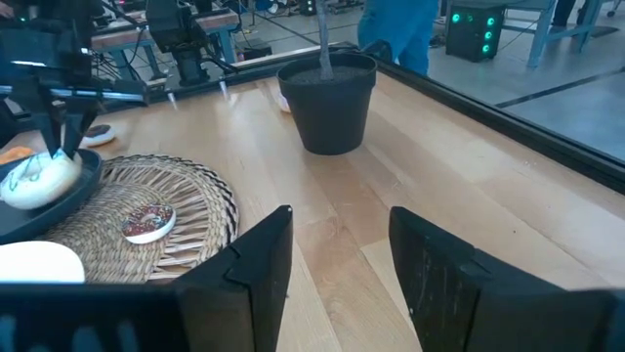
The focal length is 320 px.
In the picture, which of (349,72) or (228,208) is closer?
(228,208)

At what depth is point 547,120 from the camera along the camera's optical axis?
92.11 inches

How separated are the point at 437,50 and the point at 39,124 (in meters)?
4.331

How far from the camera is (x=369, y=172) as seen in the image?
1.225 feet

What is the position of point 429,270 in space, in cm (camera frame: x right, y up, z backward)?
(2.9, -2.4, -7.9)

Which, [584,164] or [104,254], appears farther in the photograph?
[584,164]

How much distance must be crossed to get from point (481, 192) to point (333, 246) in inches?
6.55

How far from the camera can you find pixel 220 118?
56.0 cm

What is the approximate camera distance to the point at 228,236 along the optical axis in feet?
0.986

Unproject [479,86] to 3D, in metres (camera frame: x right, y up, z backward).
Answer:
(1.581, 0.830, -2.973)

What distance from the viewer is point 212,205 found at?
0.342 m

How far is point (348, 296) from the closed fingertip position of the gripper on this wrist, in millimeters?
150

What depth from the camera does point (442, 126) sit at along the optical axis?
0.445 m

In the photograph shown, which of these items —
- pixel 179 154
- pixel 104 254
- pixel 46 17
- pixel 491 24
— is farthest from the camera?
pixel 491 24

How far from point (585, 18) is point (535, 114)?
196.6 centimetres

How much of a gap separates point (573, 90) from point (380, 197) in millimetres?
3292

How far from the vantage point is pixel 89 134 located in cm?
53.5

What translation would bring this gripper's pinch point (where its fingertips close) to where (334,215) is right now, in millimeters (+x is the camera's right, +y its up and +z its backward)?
(11, -22, -208)

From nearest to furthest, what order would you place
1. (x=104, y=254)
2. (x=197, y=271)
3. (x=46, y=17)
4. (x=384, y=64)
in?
1. (x=197, y=271)
2. (x=104, y=254)
3. (x=46, y=17)
4. (x=384, y=64)

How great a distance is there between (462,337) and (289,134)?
0.430 m

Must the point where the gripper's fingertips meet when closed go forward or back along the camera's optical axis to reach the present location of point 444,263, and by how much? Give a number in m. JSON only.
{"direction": "back", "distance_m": 0.038}

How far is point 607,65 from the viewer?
9.862ft

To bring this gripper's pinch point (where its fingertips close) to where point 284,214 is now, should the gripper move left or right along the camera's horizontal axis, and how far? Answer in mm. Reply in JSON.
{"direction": "left", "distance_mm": 19}

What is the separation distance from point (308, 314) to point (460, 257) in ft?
0.599

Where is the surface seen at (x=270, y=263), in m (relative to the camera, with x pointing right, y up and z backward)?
(-0.010, -0.021, -0.074)

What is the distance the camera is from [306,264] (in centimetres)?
26.9

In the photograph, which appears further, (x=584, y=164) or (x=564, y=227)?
(x=584, y=164)
